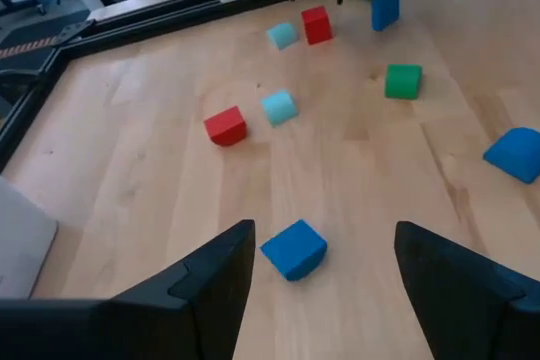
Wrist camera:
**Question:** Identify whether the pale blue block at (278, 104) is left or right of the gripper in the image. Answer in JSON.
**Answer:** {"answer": "left"}

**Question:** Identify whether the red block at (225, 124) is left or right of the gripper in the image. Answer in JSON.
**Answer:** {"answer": "left"}

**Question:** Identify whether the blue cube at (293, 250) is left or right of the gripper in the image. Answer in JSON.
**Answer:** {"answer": "left"}

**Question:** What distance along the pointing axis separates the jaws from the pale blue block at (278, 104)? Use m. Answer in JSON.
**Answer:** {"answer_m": 0.239}

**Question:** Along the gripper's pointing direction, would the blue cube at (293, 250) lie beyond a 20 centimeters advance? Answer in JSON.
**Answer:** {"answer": false}

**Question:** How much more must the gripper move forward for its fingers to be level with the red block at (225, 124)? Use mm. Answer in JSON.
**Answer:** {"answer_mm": 225}

